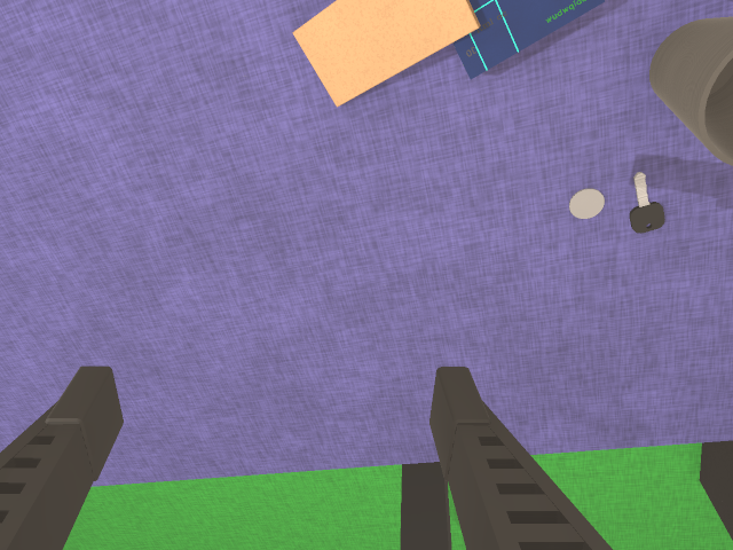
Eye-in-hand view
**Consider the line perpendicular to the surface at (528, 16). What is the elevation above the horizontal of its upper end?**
approximately 90°

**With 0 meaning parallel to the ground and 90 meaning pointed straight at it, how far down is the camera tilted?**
approximately 59°

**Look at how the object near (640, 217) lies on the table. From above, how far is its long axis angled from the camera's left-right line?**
approximately 68°

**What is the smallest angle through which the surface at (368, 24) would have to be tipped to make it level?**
approximately 19°

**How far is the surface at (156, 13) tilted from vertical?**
approximately 90°

